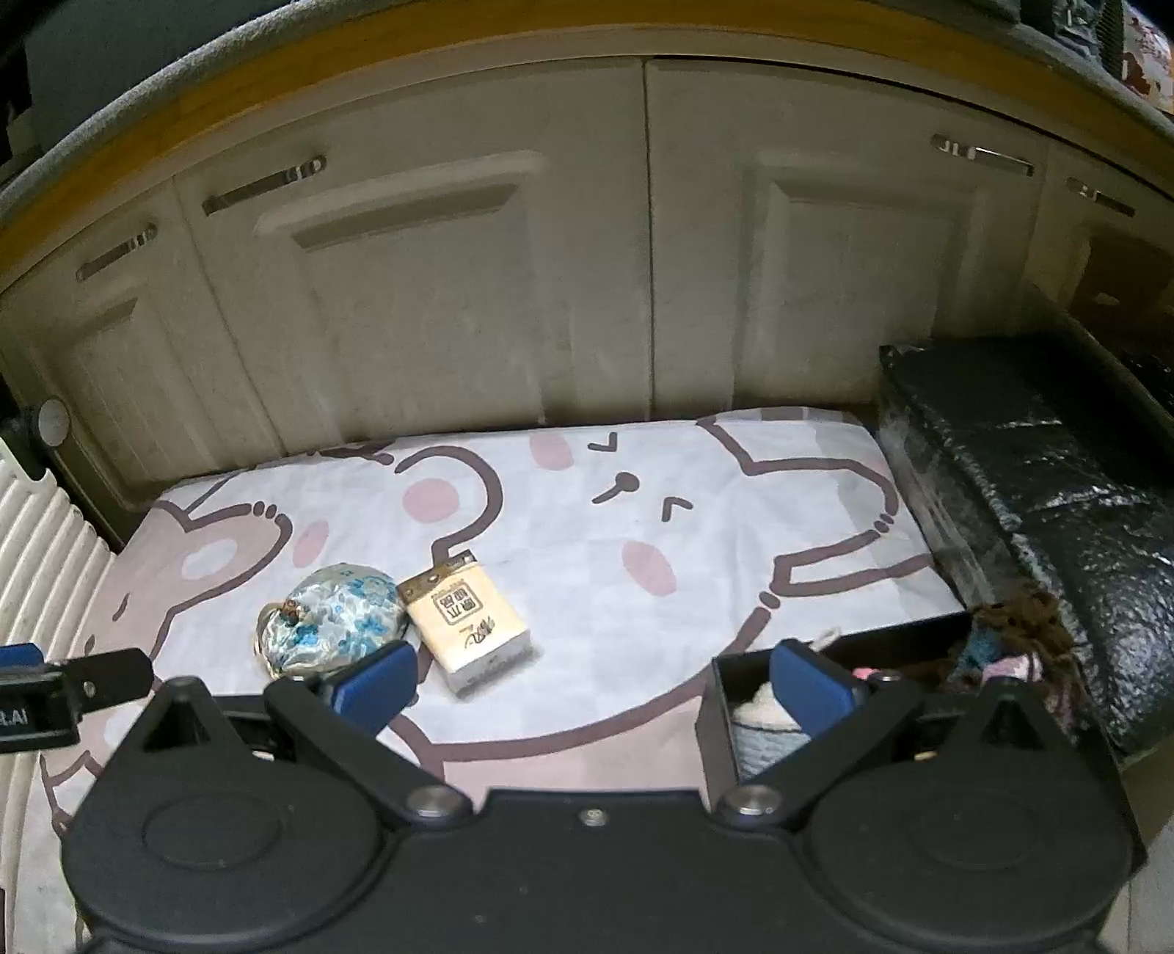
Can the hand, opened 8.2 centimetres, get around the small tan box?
Yes.

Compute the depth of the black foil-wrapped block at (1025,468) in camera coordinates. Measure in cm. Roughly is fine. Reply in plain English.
It's 27 centimetres away.

